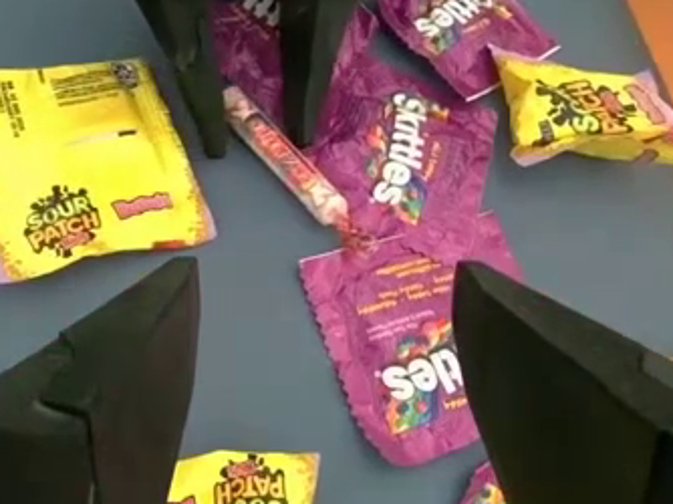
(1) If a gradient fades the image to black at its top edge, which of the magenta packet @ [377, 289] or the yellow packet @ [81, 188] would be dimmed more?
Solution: the yellow packet
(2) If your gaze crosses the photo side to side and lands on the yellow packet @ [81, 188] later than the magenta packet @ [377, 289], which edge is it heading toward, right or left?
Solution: left
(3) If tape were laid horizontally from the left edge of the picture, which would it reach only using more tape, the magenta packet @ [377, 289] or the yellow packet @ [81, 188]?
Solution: the magenta packet
